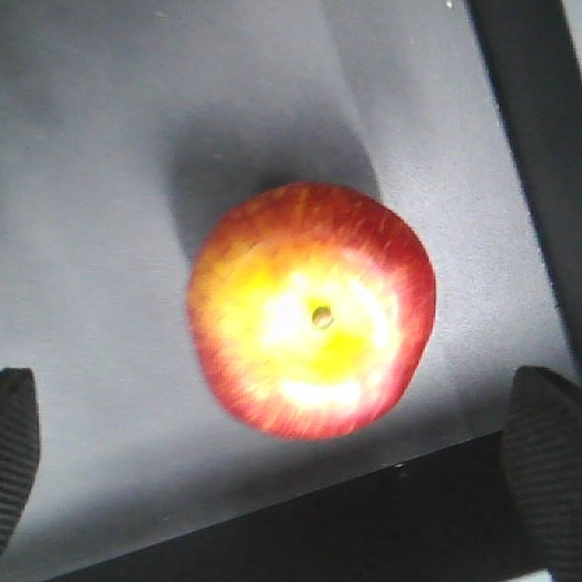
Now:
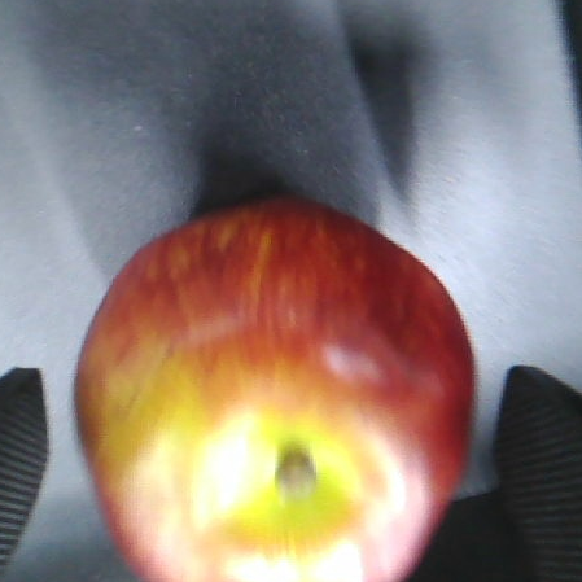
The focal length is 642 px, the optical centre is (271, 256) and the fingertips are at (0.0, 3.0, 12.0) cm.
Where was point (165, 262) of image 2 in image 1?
[244, 210]
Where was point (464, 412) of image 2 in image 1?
[427, 289]
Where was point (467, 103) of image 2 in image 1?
[432, 137]
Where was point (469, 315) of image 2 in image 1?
[446, 287]
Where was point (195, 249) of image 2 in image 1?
[262, 201]
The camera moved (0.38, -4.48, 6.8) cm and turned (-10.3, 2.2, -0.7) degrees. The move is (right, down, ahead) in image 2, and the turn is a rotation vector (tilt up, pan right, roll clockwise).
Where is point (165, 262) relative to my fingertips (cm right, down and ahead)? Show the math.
In image 1: (244, 210)
Lens distortion: small
With the camera's turn undone = (244, 210) rotated by (10.3, -2.2, 0.7) degrees = (219, 90)
Parallax in y = 90 - 262 = -172 px
Pixels from centre = 90 - 256 = -166 px
Depth = (focal length * move down - pixels from centre * move ahead) / parallax = (642 * (-4.48) - (-166) * 6.8) / (-172) = (-2876.16 - (-1128.8)) / (-172) = -1747.36 / (-172) = 10.2 cm
Right of the camera = (x - centre x) * depth / focal length = (165 - 271) * 10.2 / 642 = -1.7 cm
Down from the camera = (y - centre y) * depth / focal length = (262 - 256) * 10.2 / 642 = 0.1 cm
From the fingertips = (right, down, depth) - fingertips = (-1.7, 0.1, 10.2) - (0.0, 3.0, 12.0) = (-1.7, -2.9, -1.8) cm
If I closed now, would that point be between the fingertips? no
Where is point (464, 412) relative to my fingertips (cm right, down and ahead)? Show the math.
In image 1: (427, 289)
Lens distortion: small
With the camera's turn undone = (427, 289) rotated by (10.3, -2.2, 0.7) degrees = (402, 175)
Parallax in y = 175 - 412 = -237 px
Pixels from centre = 175 - 256 = -81 px
Depth = (focal length * move down - pixels from centre * move ahead) / parallax = (642 * (-4.48) - (-81) * 6.8) / (-237) = (-2876.16 - (-550.8)) / (-237) = -2325.36 / (-237) = 9.8 cm
Right of the camera = (x - centre x) * depth / focal length = (464 - 271) * 9.8 / 642 = 2.9 cm
Down from the camera = (y - centre y) * depth / focal length = (412 - 256) * 9.8 / 642 = 2.4 cm
From the fingertips = (right, down, depth) - fingertips = (2.9, 2.4, 9.8) - (0.0, 3.0, 12.0) = (2.9, -0.6, -2.2) cm
If I closed now, would that point be between the fingertips? maybe
